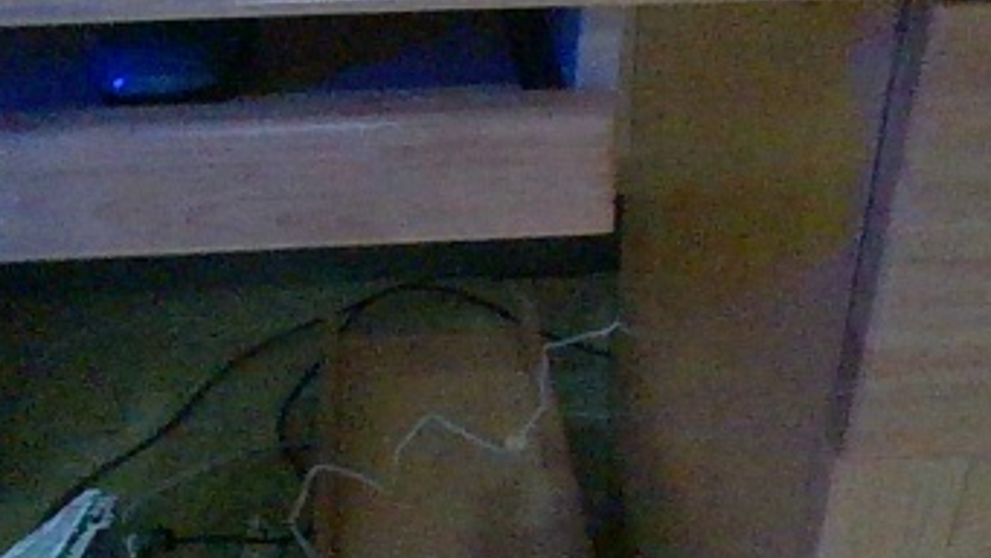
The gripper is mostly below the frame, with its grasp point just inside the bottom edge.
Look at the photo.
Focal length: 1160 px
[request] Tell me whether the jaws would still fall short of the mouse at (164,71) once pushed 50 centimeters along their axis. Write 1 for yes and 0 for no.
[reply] 0
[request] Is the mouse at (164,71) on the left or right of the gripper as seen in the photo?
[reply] The answer is left.
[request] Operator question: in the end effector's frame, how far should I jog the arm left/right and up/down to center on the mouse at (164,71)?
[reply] Shift 11.3 centimeters left and 5.7 centimeters down.
